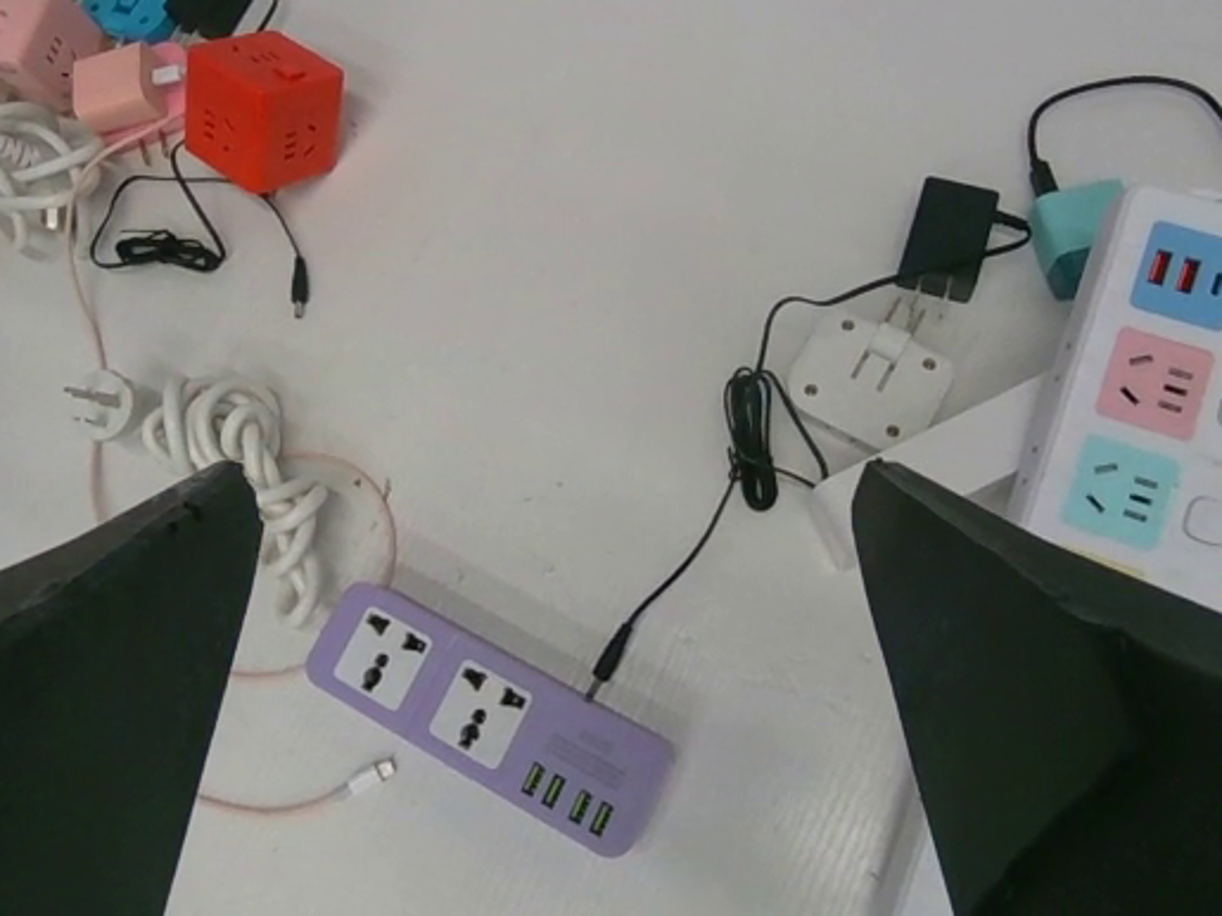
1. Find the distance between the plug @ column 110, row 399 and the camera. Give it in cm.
approx. 48.7 centimeters
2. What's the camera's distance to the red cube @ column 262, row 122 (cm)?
approx. 50.1 centimeters
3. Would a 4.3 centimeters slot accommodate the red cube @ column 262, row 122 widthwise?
no
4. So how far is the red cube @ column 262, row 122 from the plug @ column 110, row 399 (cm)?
approx. 15.2 centimeters
